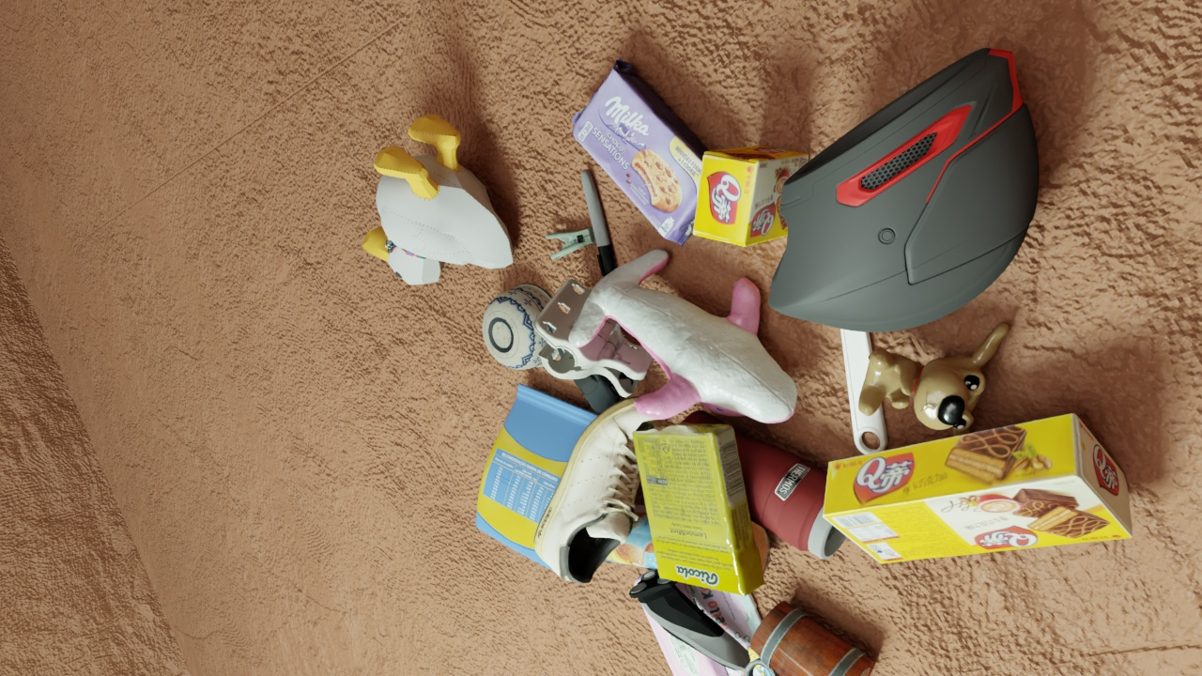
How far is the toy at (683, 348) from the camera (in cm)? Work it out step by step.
Opposite edges: (570, 333), (793, 413)
True size ≈ 26.1 cm
Size in pixels = √((793 - 570)² + (413 - 333)²) = 237 px
Focal length ≈ 860 px
Distance from the camera = focal length · true size / size in pixels = 860 · 26.1 / 237 = 94.7 cm
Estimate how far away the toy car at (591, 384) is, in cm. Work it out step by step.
Opposite edges: (560, 348), (604, 411)
True size ≈ 9.6 cm
Size in pixels = √((604 - 560)² + (411 - 348)²) = 77 px
Distance from the camera = focal length · true size / size in pixels = 860 · 9.6 / 77 = 107.2 cm
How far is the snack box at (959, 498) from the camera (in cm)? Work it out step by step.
Opposite edges: (823, 506), (1125, 475)
True size ≈ 27.1 cm
Size in pixels = √((1125 - 823)² + (506 - 475)²) = 304 px
Distance from the camera = focal length · true size / size in pixels = 860 · 27.1 / 304 = 76.7 cm
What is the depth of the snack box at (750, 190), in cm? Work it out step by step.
Opposite edges: (702, 159), (808, 158)
True size ≈ 10.4 cm
Size in pixels = √((808 - 702)² + (159 - 158)²) = 106 px
Distance from the camera = focal length · true size / size in pixels = 860 · 10.4 / 106 = 84.4 cm
